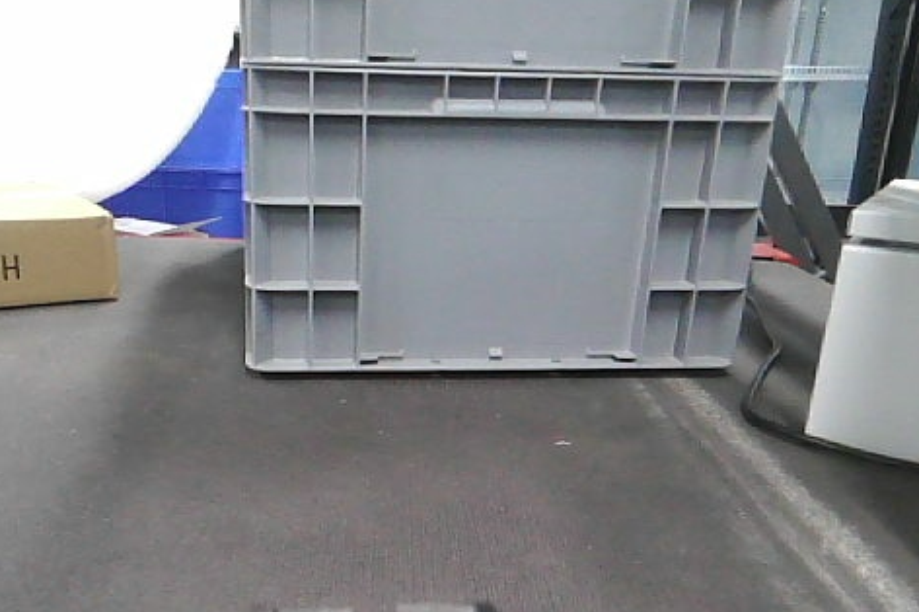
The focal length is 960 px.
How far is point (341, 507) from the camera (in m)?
0.547
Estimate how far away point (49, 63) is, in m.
1.147
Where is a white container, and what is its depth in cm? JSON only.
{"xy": [908, 324], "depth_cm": 58.4}
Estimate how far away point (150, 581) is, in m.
0.464
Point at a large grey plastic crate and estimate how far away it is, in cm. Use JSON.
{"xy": [509, 168], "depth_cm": 72.1}
